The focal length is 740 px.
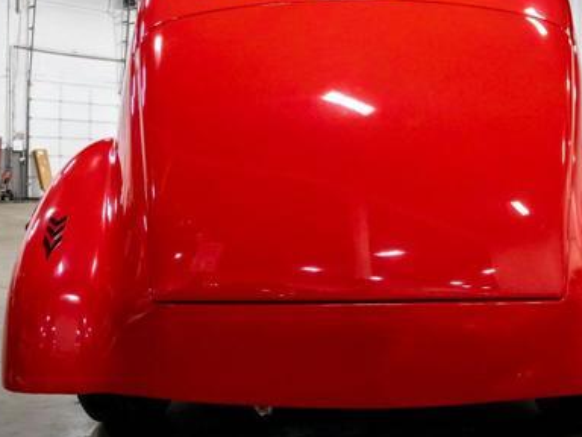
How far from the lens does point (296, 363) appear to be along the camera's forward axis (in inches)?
64.1

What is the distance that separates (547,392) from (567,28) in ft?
3.30

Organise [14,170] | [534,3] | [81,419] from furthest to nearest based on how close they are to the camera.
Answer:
[14,170]
[81,419]
[534,3]

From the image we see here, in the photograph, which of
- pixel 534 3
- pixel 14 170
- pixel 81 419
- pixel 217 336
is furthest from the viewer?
pixel 14 170

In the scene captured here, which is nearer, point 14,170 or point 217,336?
point 217,336

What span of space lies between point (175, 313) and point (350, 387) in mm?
421

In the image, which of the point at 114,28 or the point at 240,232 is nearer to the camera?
the point at 240,232

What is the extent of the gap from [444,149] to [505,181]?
0.16m

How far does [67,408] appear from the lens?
2734 millimetres

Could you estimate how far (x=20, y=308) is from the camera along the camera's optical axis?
1857 millimetres

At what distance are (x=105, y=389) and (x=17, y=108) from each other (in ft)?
61.7

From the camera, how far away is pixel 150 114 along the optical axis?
6.12 feet

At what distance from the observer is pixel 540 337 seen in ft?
5.31

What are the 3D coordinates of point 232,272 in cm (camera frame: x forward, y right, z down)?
(165, -13, 12)

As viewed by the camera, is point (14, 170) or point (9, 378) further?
point (14, 170)

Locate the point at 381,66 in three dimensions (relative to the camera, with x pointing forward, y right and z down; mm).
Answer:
(1799, 222, -375)

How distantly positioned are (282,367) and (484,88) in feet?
2.72

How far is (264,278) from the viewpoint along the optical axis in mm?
1638

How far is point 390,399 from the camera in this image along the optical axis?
63.8 inches

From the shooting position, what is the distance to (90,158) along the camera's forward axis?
2235 mm

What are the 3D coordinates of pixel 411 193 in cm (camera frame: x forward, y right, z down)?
(167, 27, -6)

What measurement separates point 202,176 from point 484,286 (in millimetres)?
689

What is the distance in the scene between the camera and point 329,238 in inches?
65.1
